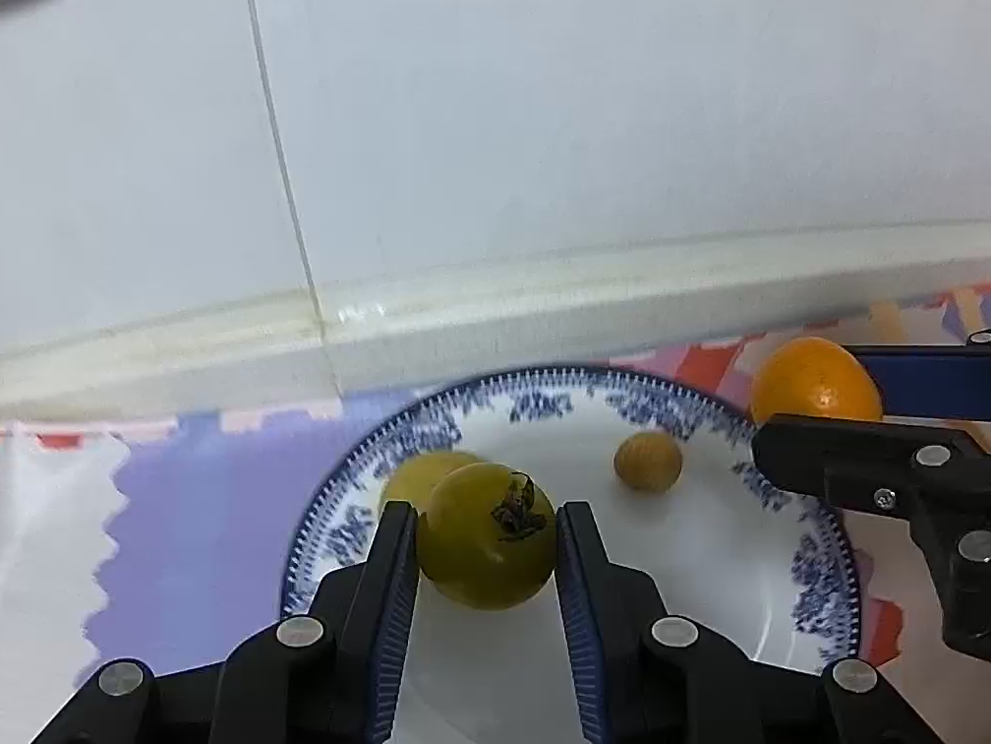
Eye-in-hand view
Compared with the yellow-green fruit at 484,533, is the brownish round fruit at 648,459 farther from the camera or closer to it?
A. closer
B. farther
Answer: B. farther
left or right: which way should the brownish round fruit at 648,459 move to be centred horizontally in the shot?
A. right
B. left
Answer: B. left
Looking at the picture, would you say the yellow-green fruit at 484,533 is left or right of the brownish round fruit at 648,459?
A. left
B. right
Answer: A. left
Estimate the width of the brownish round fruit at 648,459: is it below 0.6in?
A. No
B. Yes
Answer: A. No
